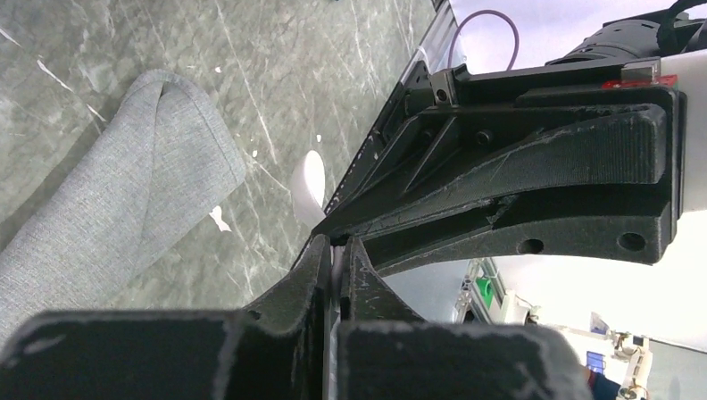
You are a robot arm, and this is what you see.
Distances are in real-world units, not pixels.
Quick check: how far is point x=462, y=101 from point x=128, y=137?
approx. 255 millimeters
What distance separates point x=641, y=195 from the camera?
approx. 128 millimeters
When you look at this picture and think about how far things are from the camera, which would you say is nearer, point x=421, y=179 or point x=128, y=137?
point x=421, y=179
